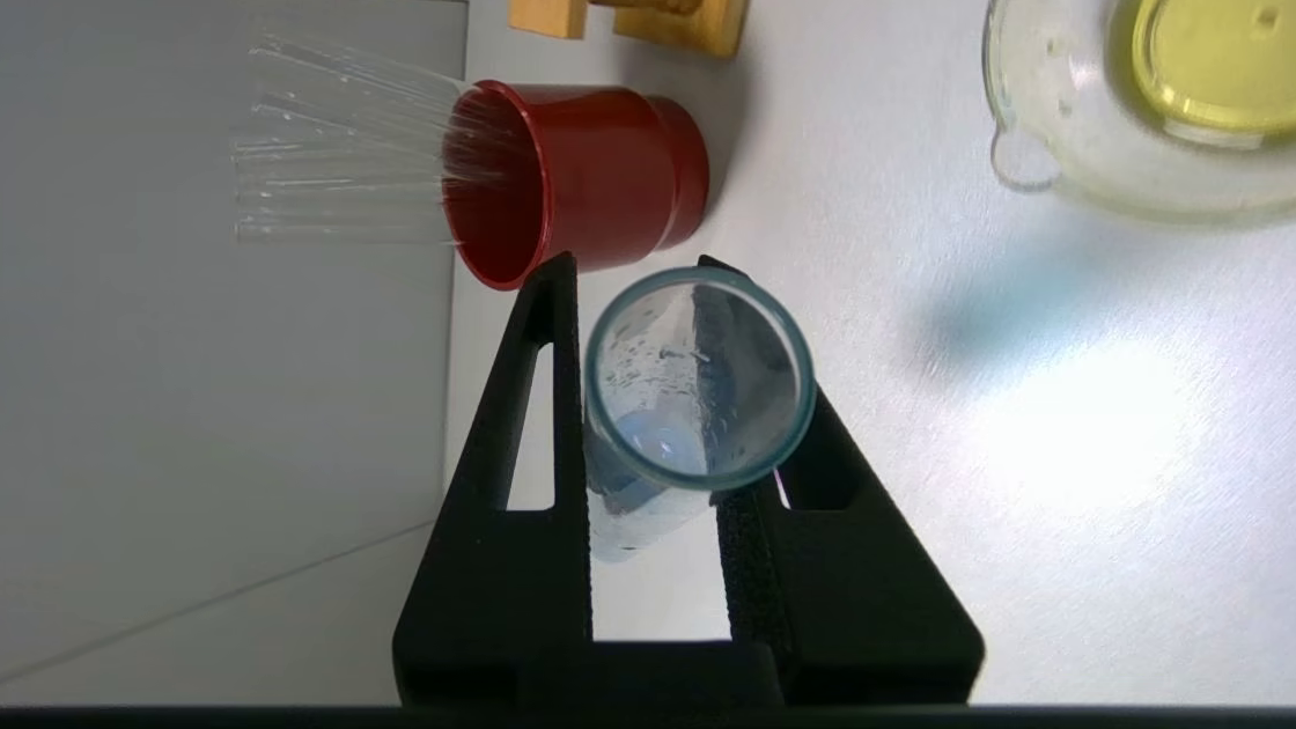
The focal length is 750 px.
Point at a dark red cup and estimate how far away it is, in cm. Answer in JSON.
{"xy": [588, 154], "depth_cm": 27.6}
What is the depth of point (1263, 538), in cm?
18.9
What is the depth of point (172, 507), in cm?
48.0
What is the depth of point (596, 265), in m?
0.305
